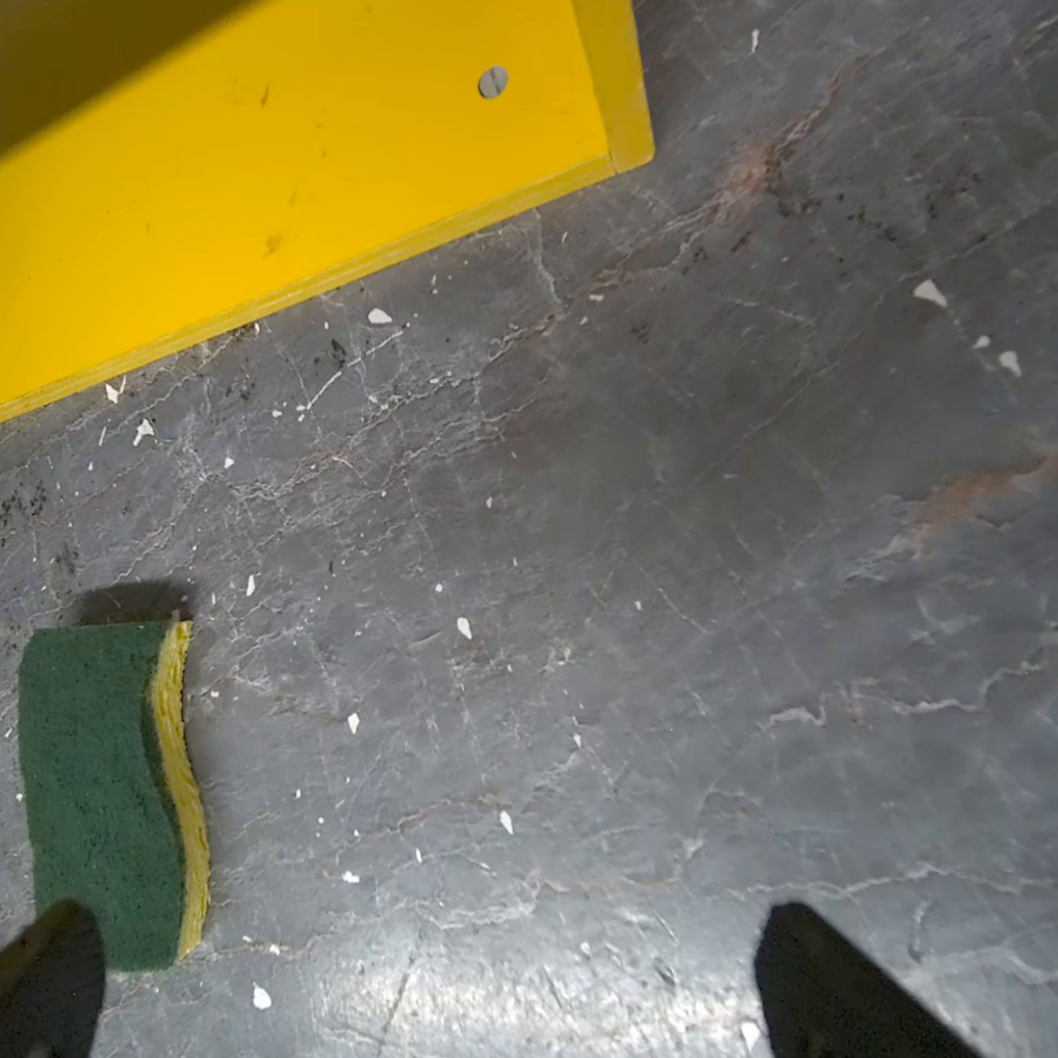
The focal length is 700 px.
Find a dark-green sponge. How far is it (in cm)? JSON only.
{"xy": [111, 790], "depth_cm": 24.5}
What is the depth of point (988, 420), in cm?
17.4
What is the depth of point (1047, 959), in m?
0.162
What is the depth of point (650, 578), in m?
0.203
